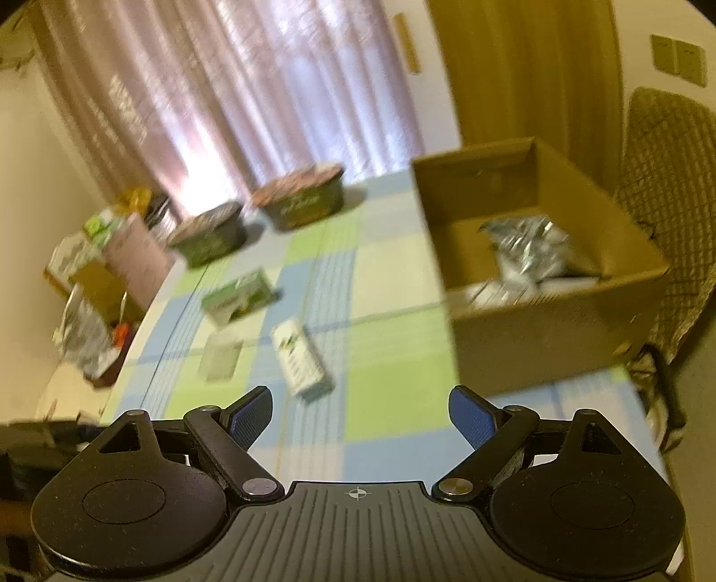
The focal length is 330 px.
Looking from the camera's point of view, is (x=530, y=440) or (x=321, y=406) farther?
(x=321, y=406)

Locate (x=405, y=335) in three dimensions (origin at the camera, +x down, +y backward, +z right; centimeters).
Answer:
(3.1, -41.4, 5.8)

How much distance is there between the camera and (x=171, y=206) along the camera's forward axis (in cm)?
157.0

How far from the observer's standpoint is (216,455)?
0.067 m

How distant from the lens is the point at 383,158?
155.5 cm

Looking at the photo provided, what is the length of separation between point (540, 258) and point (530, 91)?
546mm

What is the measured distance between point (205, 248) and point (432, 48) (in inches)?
28.02

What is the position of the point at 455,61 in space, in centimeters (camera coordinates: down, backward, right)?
(-54.3, -56.1, 21.2)

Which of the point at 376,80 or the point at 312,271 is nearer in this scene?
the point at 312,271

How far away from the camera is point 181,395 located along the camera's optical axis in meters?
0.454

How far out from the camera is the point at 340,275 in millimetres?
540

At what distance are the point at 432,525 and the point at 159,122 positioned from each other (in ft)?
6.257

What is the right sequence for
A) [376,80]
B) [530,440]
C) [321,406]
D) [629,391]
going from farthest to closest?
[376,80] → [321,406] → [629,391] → [530,440]

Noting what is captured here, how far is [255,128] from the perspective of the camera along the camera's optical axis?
141.1cm

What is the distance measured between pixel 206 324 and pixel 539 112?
881 mm

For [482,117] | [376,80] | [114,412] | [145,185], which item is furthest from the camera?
[145,185]

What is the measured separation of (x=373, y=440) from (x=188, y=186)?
1742 mm

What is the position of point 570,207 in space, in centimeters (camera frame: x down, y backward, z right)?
(-14.1, -38.0, 29.2)

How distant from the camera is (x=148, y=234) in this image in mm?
1358

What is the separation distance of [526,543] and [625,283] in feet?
0.827

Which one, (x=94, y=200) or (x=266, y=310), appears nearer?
(x=266, y=310)

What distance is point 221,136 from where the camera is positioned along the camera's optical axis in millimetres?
1370

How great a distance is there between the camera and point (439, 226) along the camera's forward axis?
1.793ft
